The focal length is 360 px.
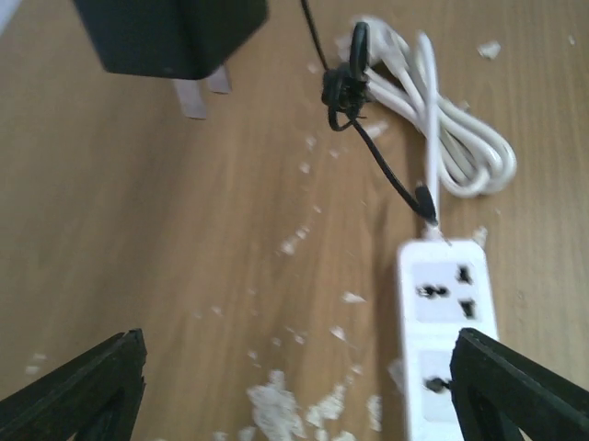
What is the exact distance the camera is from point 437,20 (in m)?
0.32

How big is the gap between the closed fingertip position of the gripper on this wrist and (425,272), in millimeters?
138

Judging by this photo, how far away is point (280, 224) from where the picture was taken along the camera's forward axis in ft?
0.90

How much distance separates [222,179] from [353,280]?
0.452 ft

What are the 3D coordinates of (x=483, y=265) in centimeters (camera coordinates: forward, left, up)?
(20.4, -10.8, -2.4)

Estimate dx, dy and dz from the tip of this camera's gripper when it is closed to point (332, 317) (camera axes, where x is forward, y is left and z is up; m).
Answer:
(0.146, -0.026, -0.028)

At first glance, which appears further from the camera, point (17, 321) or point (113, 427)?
point (17, 321)

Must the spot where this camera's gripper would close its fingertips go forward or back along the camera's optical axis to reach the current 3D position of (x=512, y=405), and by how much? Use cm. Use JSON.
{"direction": "back", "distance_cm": 2.7}

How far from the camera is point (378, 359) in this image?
22.5 cm

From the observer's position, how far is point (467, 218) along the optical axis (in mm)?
247

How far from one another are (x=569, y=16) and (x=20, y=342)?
51.5 cm

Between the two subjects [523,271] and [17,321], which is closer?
[523,271]

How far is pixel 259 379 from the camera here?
235 millimetres

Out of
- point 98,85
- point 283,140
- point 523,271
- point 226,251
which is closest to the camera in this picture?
point 523,271

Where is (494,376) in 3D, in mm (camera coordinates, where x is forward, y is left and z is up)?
(74, -42, -32)

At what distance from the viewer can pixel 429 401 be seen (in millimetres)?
185

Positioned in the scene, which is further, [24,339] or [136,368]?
[24,339]

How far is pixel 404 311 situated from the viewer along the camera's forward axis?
8.03 inches

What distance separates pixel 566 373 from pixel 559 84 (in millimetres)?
208

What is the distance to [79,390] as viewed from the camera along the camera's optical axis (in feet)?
0.23

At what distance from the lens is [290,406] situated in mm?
226

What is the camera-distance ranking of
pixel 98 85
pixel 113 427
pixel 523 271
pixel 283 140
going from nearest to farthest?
1. pixel 113 427
2. pixel 523 271
3. pixel 283 140
4. pixel 98 85

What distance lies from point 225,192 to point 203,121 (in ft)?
0.27

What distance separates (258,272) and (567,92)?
0.27 m

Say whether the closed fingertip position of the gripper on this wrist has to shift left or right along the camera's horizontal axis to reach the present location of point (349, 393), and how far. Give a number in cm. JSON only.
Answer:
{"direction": "right", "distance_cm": 3.4}

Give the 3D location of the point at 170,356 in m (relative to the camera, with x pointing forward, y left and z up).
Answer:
(0.253, 0.086, -0.094)

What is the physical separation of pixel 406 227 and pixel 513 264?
71mm
